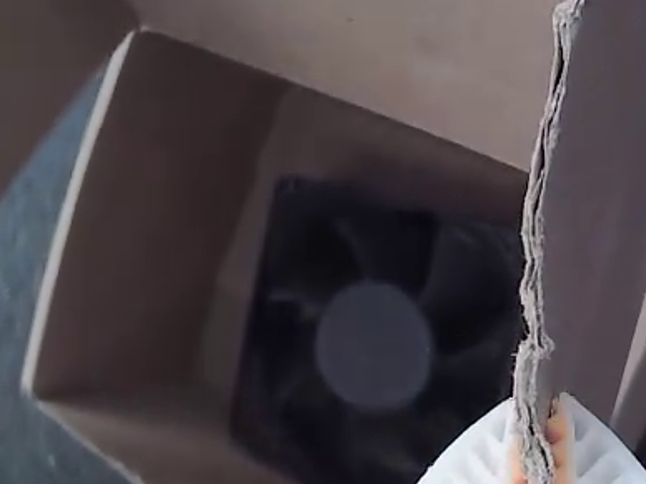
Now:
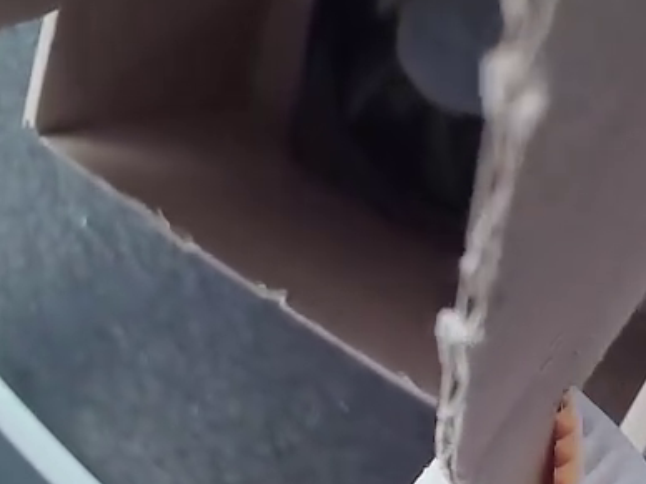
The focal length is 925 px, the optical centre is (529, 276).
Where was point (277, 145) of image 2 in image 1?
[220, 421]
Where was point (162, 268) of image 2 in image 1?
out of view
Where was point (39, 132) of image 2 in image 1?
[35, 391]
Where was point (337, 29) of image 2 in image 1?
[268, 333]
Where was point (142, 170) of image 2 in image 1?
[118, 434]
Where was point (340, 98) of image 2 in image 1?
[271, 390]
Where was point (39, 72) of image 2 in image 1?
[35, 343]
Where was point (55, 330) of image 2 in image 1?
out of view
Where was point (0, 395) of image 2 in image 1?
out of view
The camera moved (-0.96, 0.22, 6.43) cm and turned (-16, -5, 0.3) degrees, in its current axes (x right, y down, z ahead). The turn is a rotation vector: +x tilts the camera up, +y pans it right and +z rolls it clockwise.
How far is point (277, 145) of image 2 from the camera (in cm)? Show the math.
In image 1: (220, 421)
Lens distortion: too large to triangulate
Estimated depth ≈ 26.2 cm
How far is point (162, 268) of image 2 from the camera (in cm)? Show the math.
In image 1: out of view, so can't triangulate
Estimated depth ≈ 31.6 cm
